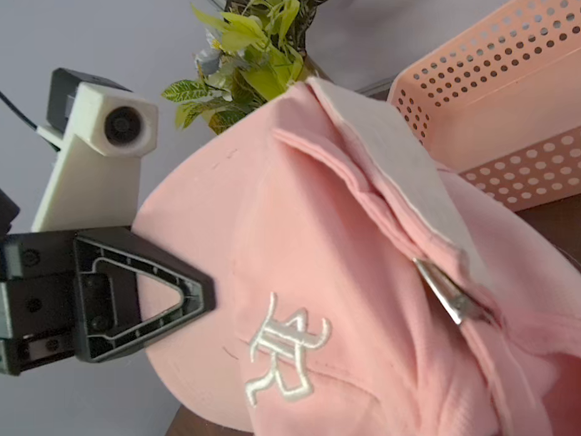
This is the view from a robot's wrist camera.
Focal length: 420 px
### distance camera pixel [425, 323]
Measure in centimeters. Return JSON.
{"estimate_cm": 10.0}

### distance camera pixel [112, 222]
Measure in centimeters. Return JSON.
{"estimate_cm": 28.1}

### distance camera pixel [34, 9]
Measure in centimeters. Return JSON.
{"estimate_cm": 74.9}

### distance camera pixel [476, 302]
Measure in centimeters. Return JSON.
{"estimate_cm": 9.4}

